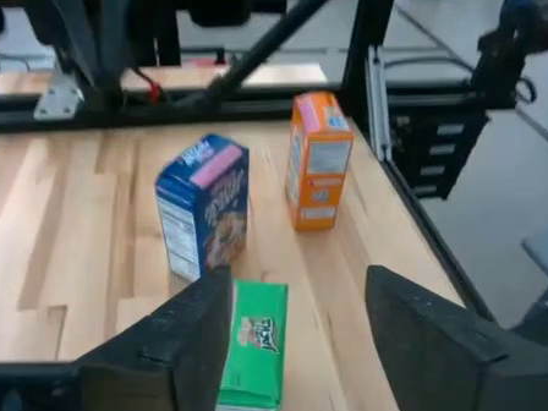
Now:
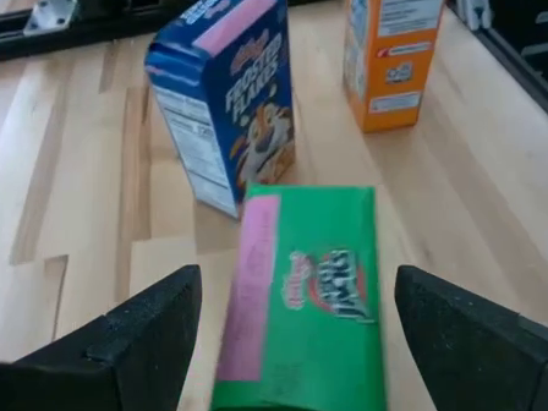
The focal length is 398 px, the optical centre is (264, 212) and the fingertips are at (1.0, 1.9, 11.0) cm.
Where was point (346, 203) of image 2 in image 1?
[272, 293]
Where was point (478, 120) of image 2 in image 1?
[374, 229]
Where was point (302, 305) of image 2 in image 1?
[246, 343]
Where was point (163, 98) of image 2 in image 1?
[163, 205]
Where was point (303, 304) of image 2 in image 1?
[246, 343]
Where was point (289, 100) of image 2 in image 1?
[245, 208]
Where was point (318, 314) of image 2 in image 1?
[253, 348]
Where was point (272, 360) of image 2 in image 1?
[230, 368]
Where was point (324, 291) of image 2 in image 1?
[257, 337]
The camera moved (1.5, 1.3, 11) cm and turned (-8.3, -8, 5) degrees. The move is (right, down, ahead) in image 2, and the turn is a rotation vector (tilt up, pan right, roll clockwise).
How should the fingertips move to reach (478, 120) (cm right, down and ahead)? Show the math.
In image 1: (374, 229)
Lens distortion: small
Without the rotation = (374, 229) rotated by (8.3, 8, -5) degrees = (436, 158)
Parallax in x = 436 - 478 = -42 px
Pixels from centre = 436 - 264 = 172 px
Depth = (focal length × move right - pixels from centre × move ahead) / parallax = (398 × 1.5 - 172 × 11) / (-42) = (597 - 1892) / (-42) = -1295 / (-42) = 30.8 cm
Right of the camera ≈ 16.9 cm
Down from the camera ≈ -7.2 cm
Offset = (right, down, depth) - fingertips = (16.9, -7.2, 30.8) - (1.0, 1.9, 11.0) = (15.9, -9.1, 19.8) cm
Would the fingertips close on that exact spot? no
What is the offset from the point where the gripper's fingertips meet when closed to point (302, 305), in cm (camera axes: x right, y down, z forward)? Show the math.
In image 1: (246, 343)
Lens distortion: small
Without the rotation = (246, 343) rotated by (8.3, 8, -5) degrees = (310, 281)
Parallax in y = 281 - 305 = -24 px
Pixels from centre = 281 - 212 = 69 px
Depth = (focal length × move down - pixels from centre × move ahead) / parallax = (398 × 1.3 - 69 × 11) / (-24) = (517.4 - 759) / (-24) = -241.6 / (-24) = 10.1 cm
Right of the camera = (x - centre x) × depth / focal length = (302 - 264) × 10.1 / 398 = 1.0 cm
Down from the camera = (y - centre y) × depth / focal length = (305 - 212) × 10.1 / 398 = 2.4 cm
Offset = (right, down, depth) - fingertips = (1.0, 2.4, 10.1) - (1.0, 1.9, 11.0) = (0.0, 0.5, -0.9) cm
Would the fingertips close on that exact spot? yes
